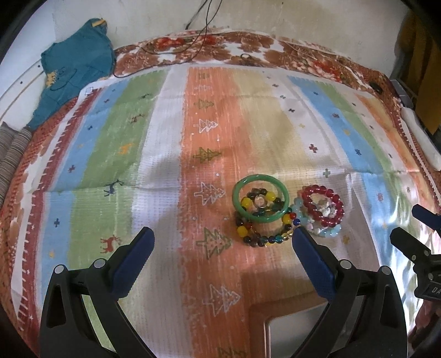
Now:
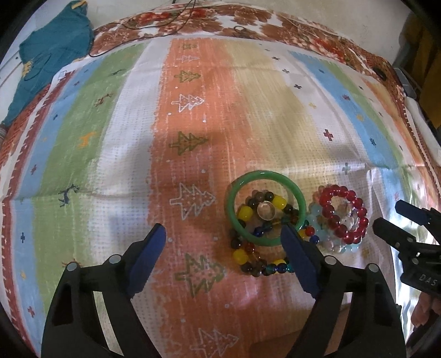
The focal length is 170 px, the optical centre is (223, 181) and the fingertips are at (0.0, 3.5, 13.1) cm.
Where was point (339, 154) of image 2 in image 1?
[321, 163]
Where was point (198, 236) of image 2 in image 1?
[213, 216]
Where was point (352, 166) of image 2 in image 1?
[332, 171]
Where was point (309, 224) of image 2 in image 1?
[293, 211]
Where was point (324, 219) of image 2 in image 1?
[305, 208]
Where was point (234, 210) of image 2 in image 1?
[239, 200]
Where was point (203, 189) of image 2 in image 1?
[217, 186]
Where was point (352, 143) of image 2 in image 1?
[335, 153]
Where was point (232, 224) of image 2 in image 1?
[237, 209]
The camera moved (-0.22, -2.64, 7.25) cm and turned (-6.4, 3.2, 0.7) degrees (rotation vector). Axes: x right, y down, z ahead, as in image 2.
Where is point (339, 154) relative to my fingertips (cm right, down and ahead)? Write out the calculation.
Match in image 1: (321, 163)
Lens distortion: too large to triangulate
Depth by eye ≈ 18.7 cm
Right of the camera ≈ 15.6 cm
Down from the camera ≈ -3.6 cm
From the fingertips = (right, down, depth) - fingertips = (15.6, -3.6, 18.7) - (0.0, 3.5, 13.1) = (15.6, -7.1, 5.6) cm
Between the fingers? no
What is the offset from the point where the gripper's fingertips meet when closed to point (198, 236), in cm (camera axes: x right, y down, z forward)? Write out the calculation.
Match in image 1: (213, 216)
Lens distortion: small
With the camera's turn undone = (213, 216) rotated by (6.4, -3.2, -0.7) degrees = (204, 197)
Shift in y = 197 - 236 = -39 px
Pixels from centre = 197 - 181 = 16 px
Depth = (focal length * move down - pixels from centre * move ahead) / shift = (170 * (-2.64) - 16 * 7.25) / (-39) = (-448.8 - 116) / (-39) = -564.8 / (-39) = 14.5 cm
Right of the camera ≈ -2.2 cm
Down from the camera ≈ 4.9 cm
From the fingertips = (right, down, depth) - fingertips = (-2.2, 4.9, 14.5) - (0.0, 3.5, 13.1) = (-2.2, 1.4, 1.4) cm
Between the fingers? maybe
